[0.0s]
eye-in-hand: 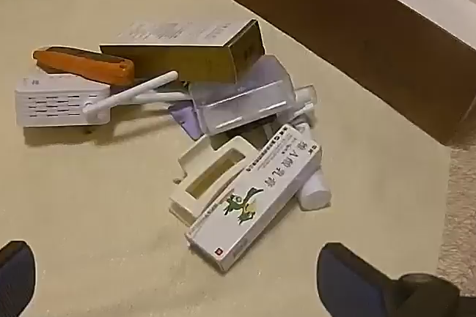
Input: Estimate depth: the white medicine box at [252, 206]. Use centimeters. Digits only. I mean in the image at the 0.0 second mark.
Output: 42.2
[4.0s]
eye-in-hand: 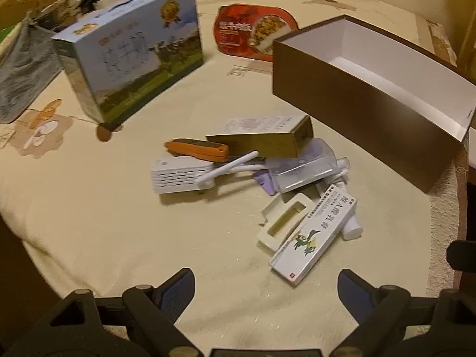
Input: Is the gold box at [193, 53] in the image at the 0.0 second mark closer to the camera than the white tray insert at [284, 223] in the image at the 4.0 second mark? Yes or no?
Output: No
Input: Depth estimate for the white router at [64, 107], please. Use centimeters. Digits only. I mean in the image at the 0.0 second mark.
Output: 47.7
